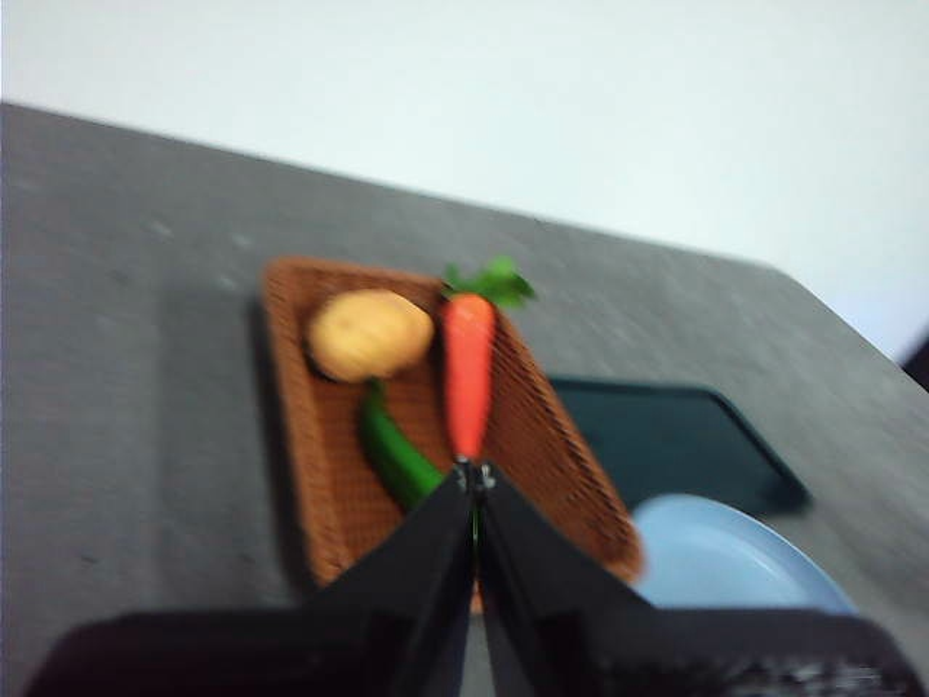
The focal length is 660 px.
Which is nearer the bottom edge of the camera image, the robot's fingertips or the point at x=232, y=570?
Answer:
The point at x=232, y=570.
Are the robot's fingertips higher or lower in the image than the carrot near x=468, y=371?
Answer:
Lower.
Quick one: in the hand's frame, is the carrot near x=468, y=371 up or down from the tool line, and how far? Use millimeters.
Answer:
111 millimeters down.
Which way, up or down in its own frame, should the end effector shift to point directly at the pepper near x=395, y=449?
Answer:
Down.
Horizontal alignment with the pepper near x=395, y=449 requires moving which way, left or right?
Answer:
Left.
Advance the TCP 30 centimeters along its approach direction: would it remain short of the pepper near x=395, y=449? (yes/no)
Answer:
No.
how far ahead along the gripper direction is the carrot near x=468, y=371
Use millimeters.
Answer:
329 millimeters.
